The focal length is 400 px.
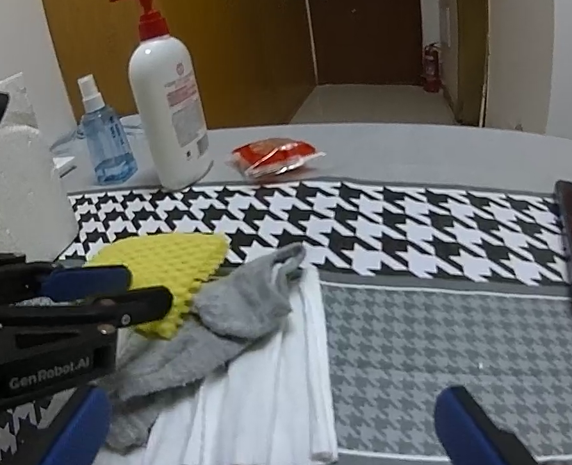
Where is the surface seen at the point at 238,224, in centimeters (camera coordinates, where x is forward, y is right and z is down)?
(30.4, -3.7, -0.7)

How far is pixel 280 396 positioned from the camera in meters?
0.17

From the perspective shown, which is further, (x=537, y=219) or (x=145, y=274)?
(x=537, y=219)

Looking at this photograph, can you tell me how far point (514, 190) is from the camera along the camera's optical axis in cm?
30.2

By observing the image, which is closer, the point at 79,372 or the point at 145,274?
the point at 79,372

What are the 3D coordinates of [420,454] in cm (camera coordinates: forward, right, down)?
(13.8, 5.7, 9.1)

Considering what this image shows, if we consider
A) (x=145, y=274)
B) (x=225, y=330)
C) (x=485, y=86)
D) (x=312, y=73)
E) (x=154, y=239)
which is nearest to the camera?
(x=225, y=330)

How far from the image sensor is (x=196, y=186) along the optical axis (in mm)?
370

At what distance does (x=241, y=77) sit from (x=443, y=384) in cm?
201.3

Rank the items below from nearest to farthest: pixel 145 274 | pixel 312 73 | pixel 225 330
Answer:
pixel 225 330 → pixel 145 274 → pixel 312 73

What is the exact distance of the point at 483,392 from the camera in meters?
0.16

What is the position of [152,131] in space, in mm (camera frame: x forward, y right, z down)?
(337, -121, -94)

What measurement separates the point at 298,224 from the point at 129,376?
0.543 feet

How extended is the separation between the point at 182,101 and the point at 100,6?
1331mm

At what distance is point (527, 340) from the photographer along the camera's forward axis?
6.94 inches

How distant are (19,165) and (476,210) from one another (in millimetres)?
361

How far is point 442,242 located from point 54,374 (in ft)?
0.78

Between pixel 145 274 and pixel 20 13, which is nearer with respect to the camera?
pixel 145 274

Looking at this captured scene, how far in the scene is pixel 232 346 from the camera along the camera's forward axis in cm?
18.3

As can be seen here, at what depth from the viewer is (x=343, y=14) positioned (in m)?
3.28

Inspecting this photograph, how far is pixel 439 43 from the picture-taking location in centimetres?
314.7

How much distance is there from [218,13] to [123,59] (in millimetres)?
550

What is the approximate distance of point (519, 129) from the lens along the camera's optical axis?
1291mm
